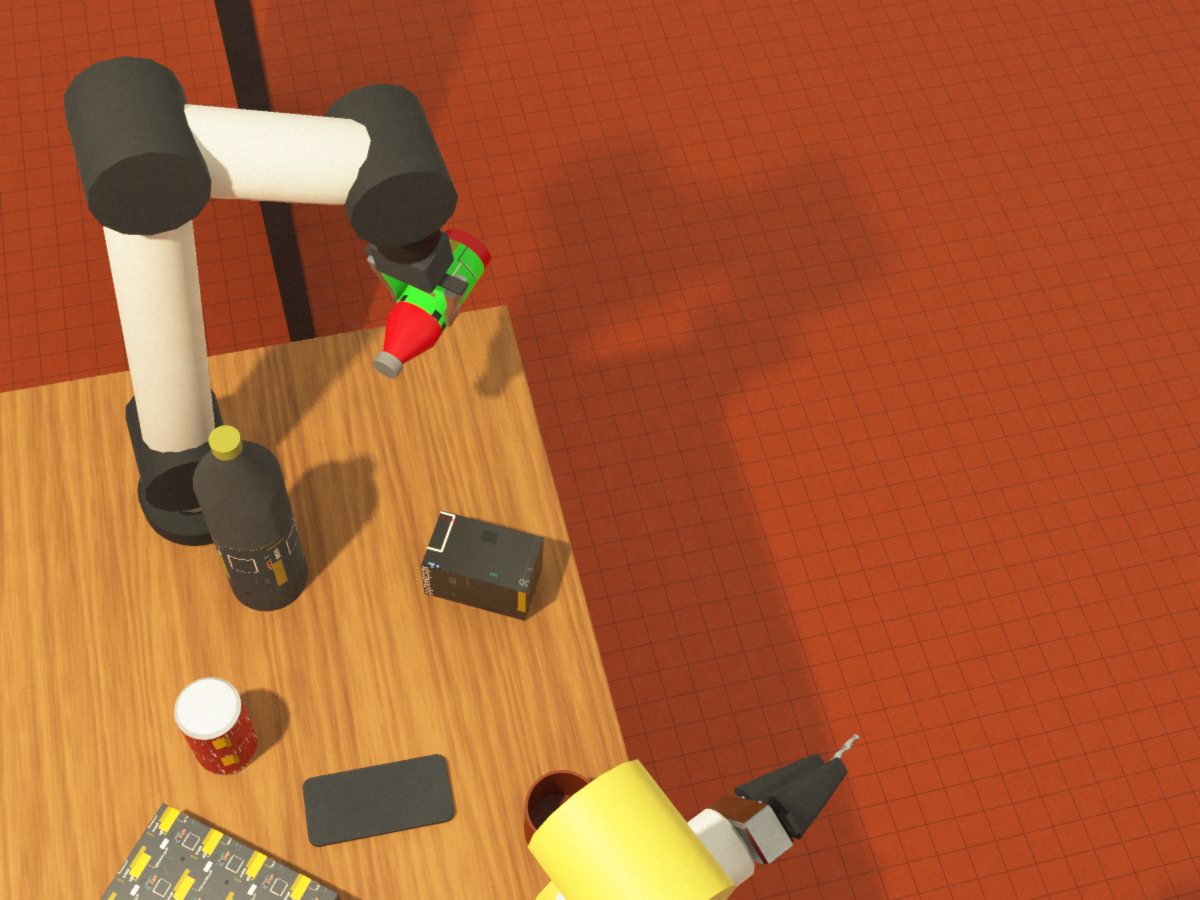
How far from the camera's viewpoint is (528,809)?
1553 millimetres

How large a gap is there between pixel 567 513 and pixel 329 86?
1160 millimetres

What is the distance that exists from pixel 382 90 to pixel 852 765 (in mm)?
1601

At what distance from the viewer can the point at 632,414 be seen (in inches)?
113.16

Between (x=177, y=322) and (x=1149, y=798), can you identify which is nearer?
(x=177, y=322)

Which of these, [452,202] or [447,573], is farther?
[447,573]

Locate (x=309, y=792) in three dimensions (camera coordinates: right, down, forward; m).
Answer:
(-0.307, 0.362, 1.579)

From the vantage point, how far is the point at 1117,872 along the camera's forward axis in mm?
2479

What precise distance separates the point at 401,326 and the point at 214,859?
1.870 feet

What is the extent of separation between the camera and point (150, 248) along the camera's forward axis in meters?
1.308

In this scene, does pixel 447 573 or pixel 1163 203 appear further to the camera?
pixel 1163 203

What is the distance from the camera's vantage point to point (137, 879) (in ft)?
4.848

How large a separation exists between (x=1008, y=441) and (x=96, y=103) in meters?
2.074

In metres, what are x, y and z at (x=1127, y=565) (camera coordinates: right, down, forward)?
(0.977, 0.214, 2.767)

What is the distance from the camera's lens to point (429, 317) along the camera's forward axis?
156.3 centimetres

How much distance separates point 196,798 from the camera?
5.178 feet

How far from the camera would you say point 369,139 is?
52.23 inches
